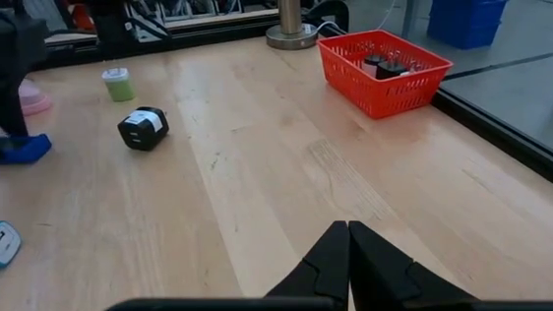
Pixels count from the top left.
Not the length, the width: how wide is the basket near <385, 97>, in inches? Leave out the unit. 6
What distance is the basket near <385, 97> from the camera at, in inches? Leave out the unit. 14
